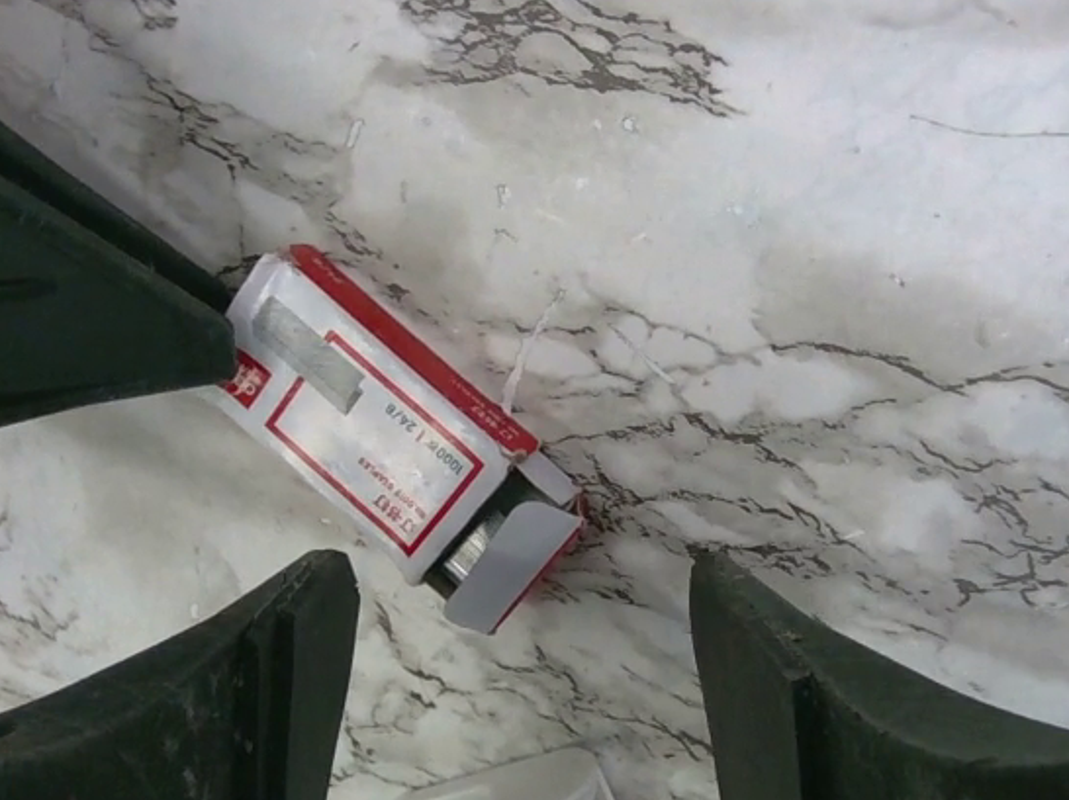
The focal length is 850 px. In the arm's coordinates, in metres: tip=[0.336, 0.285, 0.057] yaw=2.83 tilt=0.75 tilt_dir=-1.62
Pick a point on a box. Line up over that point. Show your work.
Box: pixel (345, 396)
Going straight down, the gripper lands at: (552, 535)
Offset right in the image ≈ -0.044 m
Offset up in the image ≈ 0.028 m
Image right, in the arm's axes = (cos(yaw), sin(yaw)) = (cos(2.83), sin(2.83)) = (-0.952, 0.307)
Image up, in the arm's axes = (-sin(yaw), cos(yaw)) = (-0.307, -0.952)
Move = offset right × image right + offset up × image up = -0.044 × (-0.952, 0.307) + 0.028 × (-0.307, -0.952) = (0.033, -0.040) m
Target = tip + move = (0.336, 0.285) + (0.033, -0.040) = (0.369, 0.245) m
Distance to move = √(0.033² + (-0.040)²) = 0.052 m
Lined up already (within 0.02 m)? 0.052 ≥ 0.02, so no
